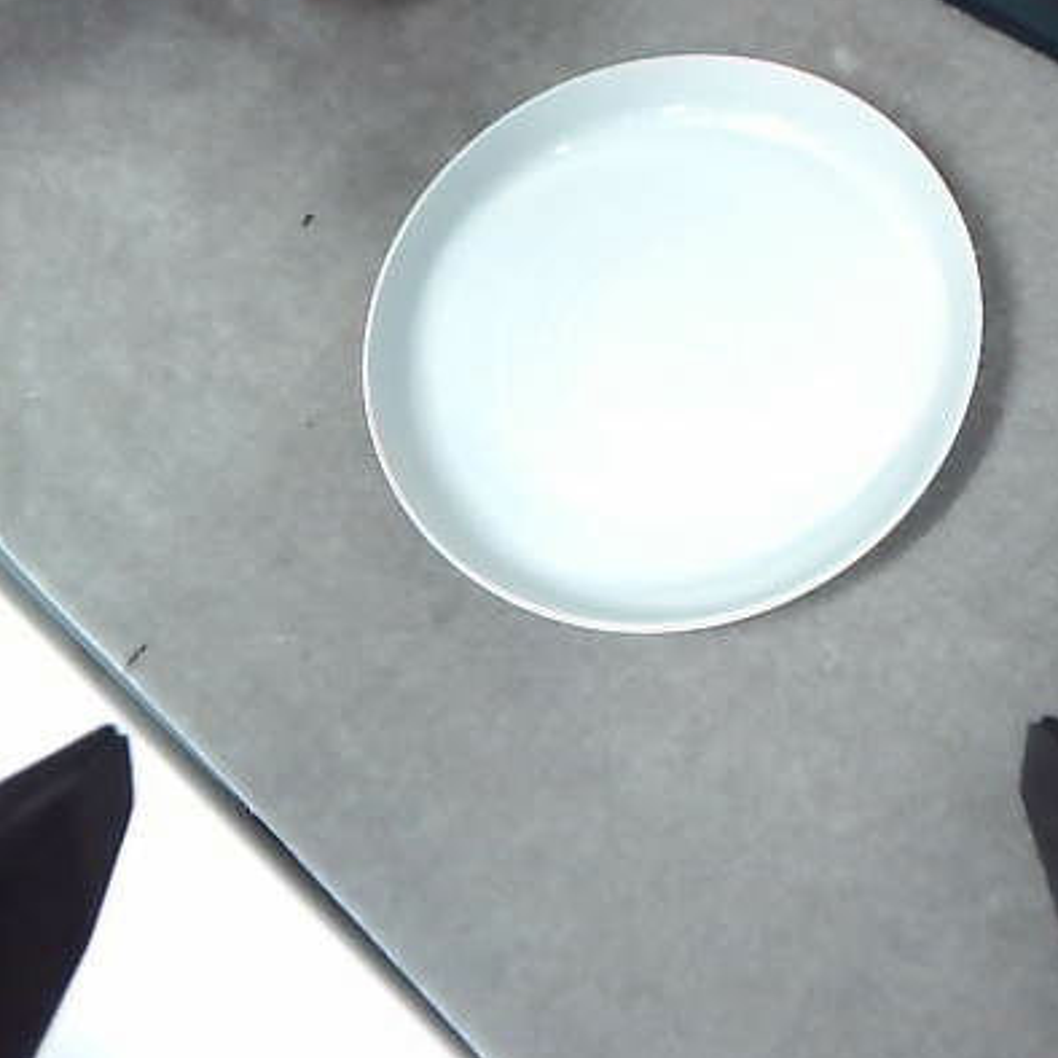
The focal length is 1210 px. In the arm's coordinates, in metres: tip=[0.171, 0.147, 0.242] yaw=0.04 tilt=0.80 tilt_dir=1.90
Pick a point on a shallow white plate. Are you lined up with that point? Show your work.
Shallow white plate: at (672, 337)
Going straight down, the gripper lands at: (805, 887)
Gap right in the picture ≈ -0.030 m
Gap up in the picture ≈ 0.160 m
Picture right, in the arm's axes = (cos(yaw), sin(yaw)) = (cos(0.04), sin(0.04)) = (0.999, 0.040)
Picture up, in the arm's axes = (-sin(yaw), cos(yaw)) = (-0.040, 0.999)
Move = gap right × picture right + gap up × picture up = -0.030 × (0.999, 0.040) + 0.160 × (-0.040, 0.999) = (-0.036, 0.159) m
Target = tip + move = (0.171, 0.147) + (-0.036, 0.159) = (0.135, 0.306) m
Length of the move = √((-0.036)² + 0.159²) = 0.163 m
Lined up (within 0.02 m)? 0.163 ≥ 0.02, so no
